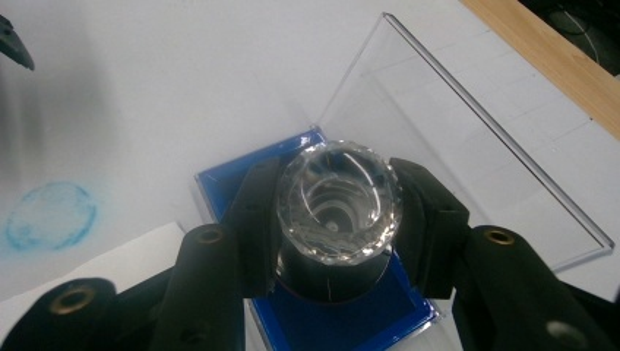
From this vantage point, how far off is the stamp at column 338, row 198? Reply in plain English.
The distance from the camera to the stamp at column 338, row 198 is 9.9 cm.

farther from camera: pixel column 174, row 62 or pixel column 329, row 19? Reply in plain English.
Comparing pixel column 329, row 19 and pixel column 174, row 62, the more distant object is pixel column 329, row 19.

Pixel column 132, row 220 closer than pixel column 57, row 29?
yes

